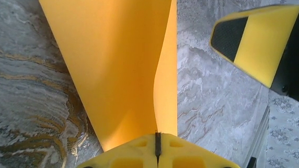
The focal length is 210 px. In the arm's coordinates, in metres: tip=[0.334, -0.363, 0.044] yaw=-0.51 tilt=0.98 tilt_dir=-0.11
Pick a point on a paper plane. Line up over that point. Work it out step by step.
Paper plane: pixel (116, 47)
Where the gripper would land: (123, 134)
Offset right in the picture ≈ -0.004 m
Offset up in the picture ≈ 0.045 m
Picture right, in the arm's axes = (cos(yaw), sin(yaw)) = (cos(-0.51), sin(-0.51)) = (0.873, -0.488)
Picture up, in the arm's axes = (-sin(yaw), cos(yaw)) = (0.488, 0.873)
Move = offset right · picture right + offset up · picture up = -0.004 · (0.873, -0.488) + 0.045 · (0.488, 0.873) = (0.018, 0.041) m
Goal = tip + move = (0.334, -0.363) + (0.018, 0.041) = (0.352, -0.322) m
Distance to move = √(0.018² + 0.041²) = 0.045 m
Lined up before moving (within 0.02 m)? 0.045 ≥ 0.02, so no
